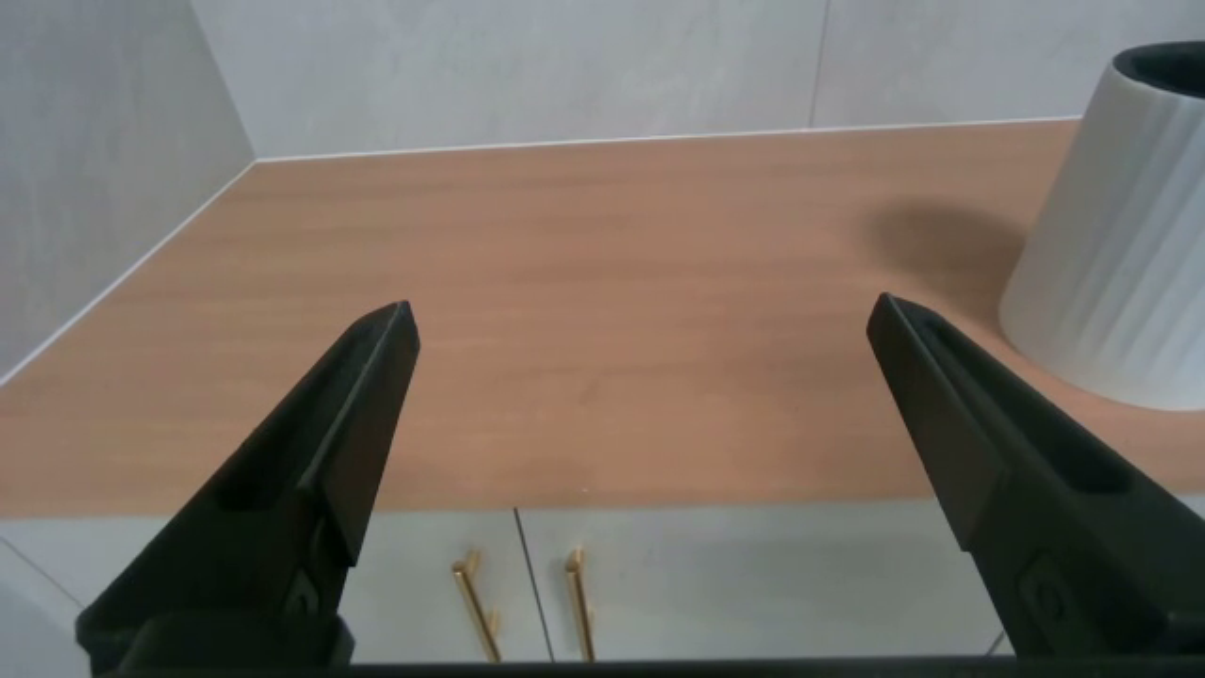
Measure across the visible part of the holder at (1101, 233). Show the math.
Physical size ≈ 21.2 cm
Edges: (1101, 80), (1101, 394)
Size in the image = 394 − 80 = 314 px
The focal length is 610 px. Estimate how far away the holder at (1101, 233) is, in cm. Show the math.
Distance from the camera = focal length × physical size ÷ size in the image = 610 × 21.2 ÷ 314 = 41.2 cm
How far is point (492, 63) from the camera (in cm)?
79.5
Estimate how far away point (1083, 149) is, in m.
0.398
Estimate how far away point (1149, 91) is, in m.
0.349
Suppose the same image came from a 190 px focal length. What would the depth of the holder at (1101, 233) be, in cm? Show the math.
Distance from the camera = focal length × physical size ÷ size in the image = 190 × 21.2 ÷ 314 = 12.8 cm
